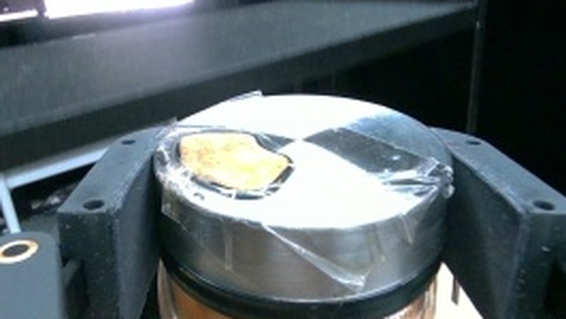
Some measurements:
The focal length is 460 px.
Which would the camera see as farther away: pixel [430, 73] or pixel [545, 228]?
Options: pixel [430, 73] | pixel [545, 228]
pixel [430, 73]
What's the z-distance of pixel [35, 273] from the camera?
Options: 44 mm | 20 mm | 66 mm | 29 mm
66 mm
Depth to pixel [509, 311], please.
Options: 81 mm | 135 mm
81 mm
